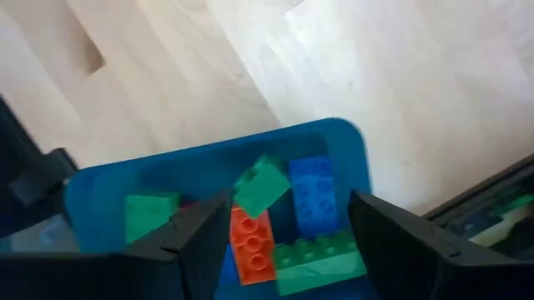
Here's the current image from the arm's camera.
Question: How much should the hand move up or down, in its own frame, to line up with the green brick at [151, 207]? Measure in centimeters.
Answer: Estimate: 5.0 centimeters down.

Question: closest to fingertips? the blue block at [310, 170] / the green block at [262, 184]
Answer: The green block is nearest.

Question: Determine whether the orange block at [251, 232] is within 6.4 centimeters of the end-effector fingertips.
Answer: No.

Question: How much does the wrist need to advance for the fingertips to be even with the green brick at [151, 207]? Measure in centimeters.
Answer: Roughly 7.0 centimeters ahead of the tips.

Question: how far is the green brick at [151, 207] off the gripper centerline, left or right? Measure in centimeters.
Answer: 9.4 centimeters to the left or so.

